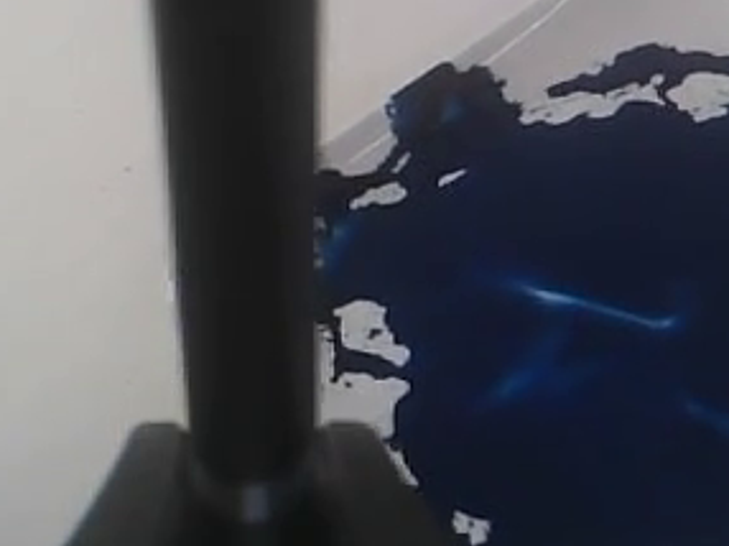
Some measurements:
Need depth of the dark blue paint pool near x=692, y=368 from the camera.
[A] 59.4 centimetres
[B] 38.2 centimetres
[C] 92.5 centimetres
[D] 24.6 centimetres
[B]
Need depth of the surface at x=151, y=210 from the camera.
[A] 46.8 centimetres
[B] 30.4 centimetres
[A]
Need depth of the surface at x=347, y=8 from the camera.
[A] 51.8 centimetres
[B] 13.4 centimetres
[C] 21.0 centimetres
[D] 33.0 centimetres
[A]
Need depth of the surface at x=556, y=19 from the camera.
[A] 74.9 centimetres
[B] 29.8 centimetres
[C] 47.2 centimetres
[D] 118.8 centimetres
[C]
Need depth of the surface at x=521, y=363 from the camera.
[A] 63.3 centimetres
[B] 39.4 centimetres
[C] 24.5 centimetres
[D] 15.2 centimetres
[B]
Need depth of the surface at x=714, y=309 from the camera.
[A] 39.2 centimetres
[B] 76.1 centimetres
[A]
